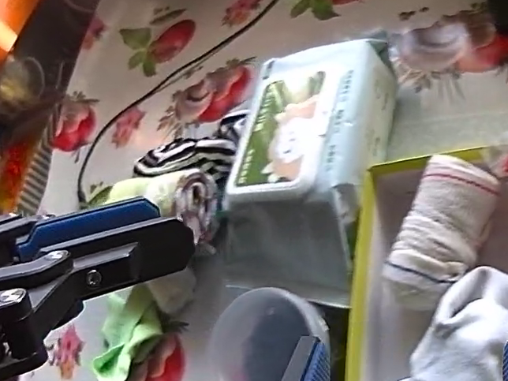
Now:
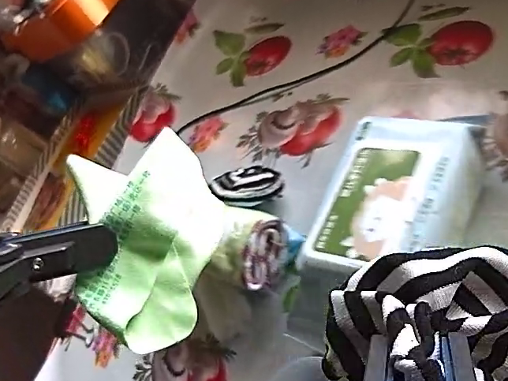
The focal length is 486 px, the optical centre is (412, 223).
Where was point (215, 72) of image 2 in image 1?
[127, 67]
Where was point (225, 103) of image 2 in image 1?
[140, 94]
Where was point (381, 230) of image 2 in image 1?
[297, 149]
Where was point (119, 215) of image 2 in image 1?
moved
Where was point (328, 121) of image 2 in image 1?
[239, 81]
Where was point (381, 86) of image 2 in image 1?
[284, 37]
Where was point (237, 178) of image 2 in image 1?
[160, 154]
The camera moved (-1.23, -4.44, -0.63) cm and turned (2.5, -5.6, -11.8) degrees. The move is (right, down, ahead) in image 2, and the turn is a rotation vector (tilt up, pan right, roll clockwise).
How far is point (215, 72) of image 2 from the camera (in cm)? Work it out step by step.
In image 1: (127, 67)
Lens distortion: too large to triangulate
Estimated depth ≈ 56.1 cm
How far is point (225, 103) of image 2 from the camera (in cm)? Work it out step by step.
In image 1: (140, 94)
Lens distortion: too large to triangulate
Estimated depth ≈ 53.3 cm
